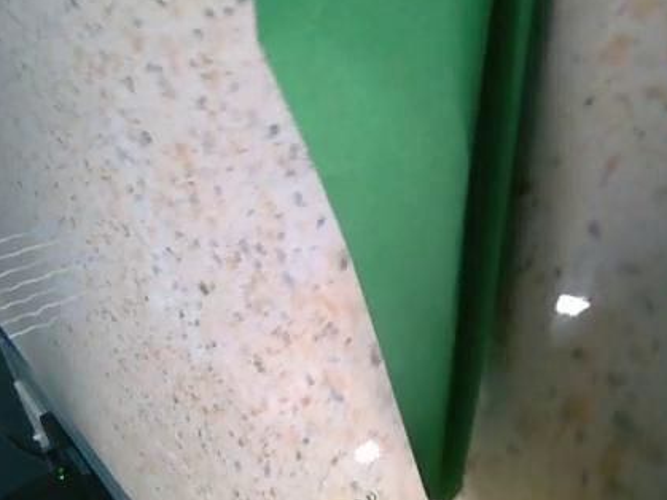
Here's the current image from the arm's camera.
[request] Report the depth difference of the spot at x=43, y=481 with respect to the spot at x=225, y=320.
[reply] The extra depth of the spot at x=43, y=481 over the spot at x=225, y=320 is 32.0 cm.
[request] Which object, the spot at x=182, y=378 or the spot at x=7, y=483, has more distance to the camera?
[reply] Between the spot at x=182, y=378 and the spot at x=7, y=483, the more distant from the lens is the spot at x=7, y=483.
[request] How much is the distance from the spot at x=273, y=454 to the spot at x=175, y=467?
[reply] Straight-line distance, the spot at x=273, y=454 to the spot at x=175, y=467: 10.6 cm.
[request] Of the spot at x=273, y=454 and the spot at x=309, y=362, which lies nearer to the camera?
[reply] Of the spot at x=273, y=454 and the spot at x=309, y=362, the lower depth value goes to the spot at x=309, y=362.
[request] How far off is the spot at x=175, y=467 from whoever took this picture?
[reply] The camera sees the spot at x=175, y=467 at a depth of 23.9 cm.
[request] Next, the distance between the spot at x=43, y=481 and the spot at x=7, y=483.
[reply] A straight line from the spot at x=43, y=481 to the spot at x=7, y=483 would be 36.0 cm long.
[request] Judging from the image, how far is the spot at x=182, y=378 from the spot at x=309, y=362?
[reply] The distance separating the spot at x=182, y=378 and the spot at x=309, y=362 is roughly 8.4 cm.
